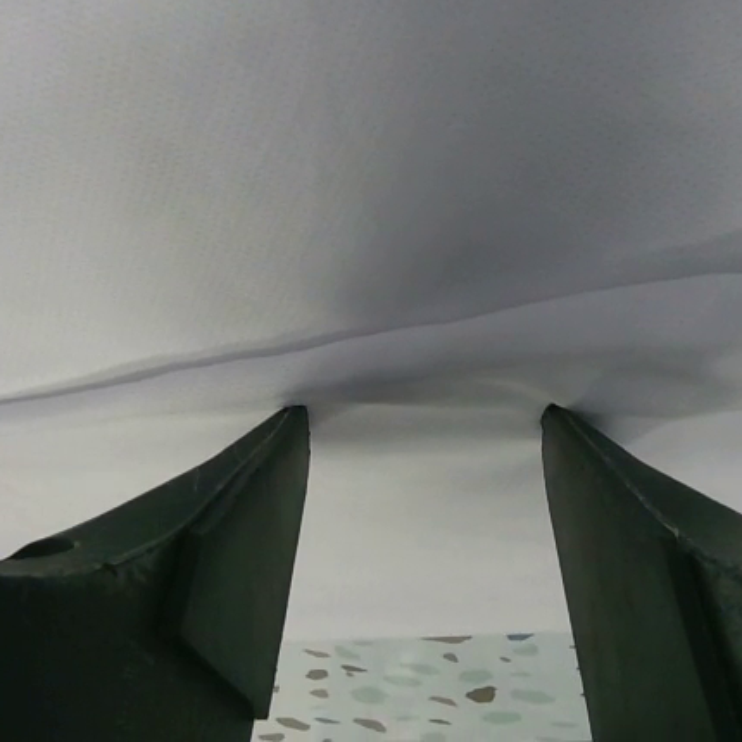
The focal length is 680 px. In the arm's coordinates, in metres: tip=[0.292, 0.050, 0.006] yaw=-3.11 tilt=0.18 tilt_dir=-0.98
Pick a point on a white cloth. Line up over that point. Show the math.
White cloth: at (430, 176)
Where the gripper would land: (425, 418)
Offset right in the image ≈ 0.002 m
Offset up in the image ≈ 0.059 m
Image right, in the arm's axes = (cos(yaw), sin(yaw)) = (cos(-3.11), sin(-3.11)) = (-1.000, -0.032)
Image up, in the arm's axes = (-sin(yaw), cos(yaw)) = (0.032, -1.000)
Move = offset right * image right + offset up * image up = 0.002 * (-1.000, -0.032) + 0.059 * (0.032, -1.000) = (0.000, -0.059) m
Goal = tip + move = (0.292, 0.050) + (0.000, -0.059) = (0.292, -0.009) m
Distance to move = sqrt(0.000^2 + (-0.059)^2) = 0.059 m
Already lined up (within 0.02 m)? 0.059 >= 0.02, so no
